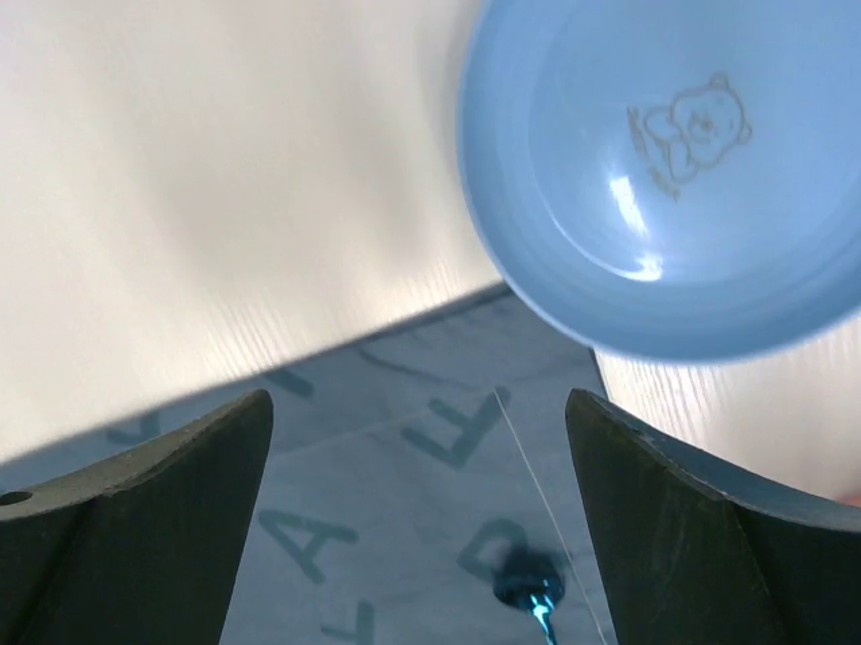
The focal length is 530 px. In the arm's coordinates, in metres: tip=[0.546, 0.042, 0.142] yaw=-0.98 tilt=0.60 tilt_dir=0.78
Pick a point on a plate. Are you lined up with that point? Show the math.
Plate: pixel (659, 153)
Going straight down, the gripper lands at: (450, 303)
Error right in the image ≈ 0.090 m
Error up in the image ≈ 0.071 m
Image right, in the arm's axes = (cos(yaw), sin(yaw)) = (cos(-0.98), sin(-0.98)) = (0.557, -0.830)
Image up, in the arm's axes = (-sin(yaw), cos(yaw)) = (0.830, 0.557)
Move = error right × image right + error up × image up = 0.090 × (0.557, -0.830) + 0.071 × (0.830, 0.557) = (0.109, -0.035) m
Goal = tip + move = (0.546, 0.042) + (0.109, -0.035) = (0.655, 0.007) m
Distance to move = √(0.109² + (-0.035)²) = 0.114 m
Lined up (within 0.02 m)? 0.114 ≥ 0.02, so no
